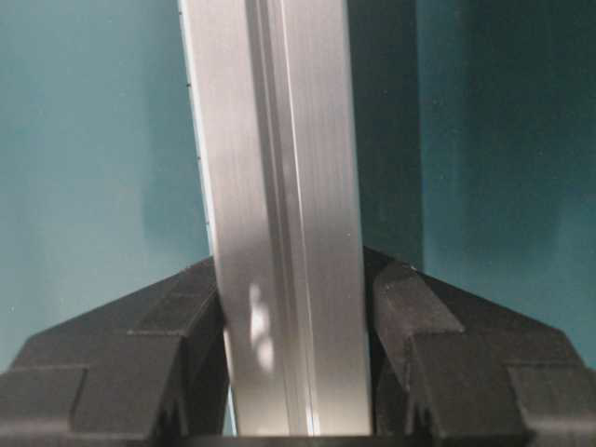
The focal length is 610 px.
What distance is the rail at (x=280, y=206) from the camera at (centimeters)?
11 centimeters
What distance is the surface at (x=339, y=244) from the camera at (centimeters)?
11 centimeters
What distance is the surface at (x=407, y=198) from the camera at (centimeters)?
17 centimeters
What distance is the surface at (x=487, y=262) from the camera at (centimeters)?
17 centimeters
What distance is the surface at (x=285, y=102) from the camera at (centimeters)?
11 centimeters
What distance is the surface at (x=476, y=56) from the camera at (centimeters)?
15 centimeters
